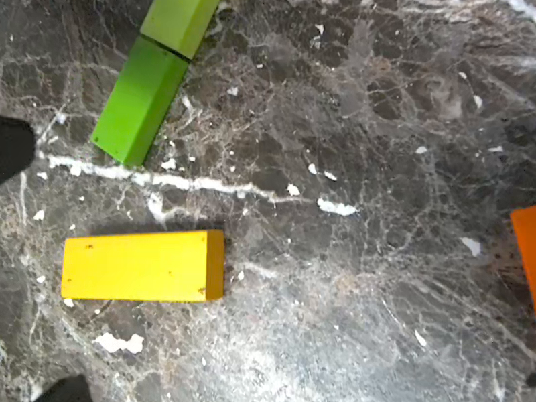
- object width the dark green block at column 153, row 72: 3 cm
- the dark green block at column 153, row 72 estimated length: 6 cm
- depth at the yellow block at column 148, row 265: 22 cm
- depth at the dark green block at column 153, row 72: 24 cm
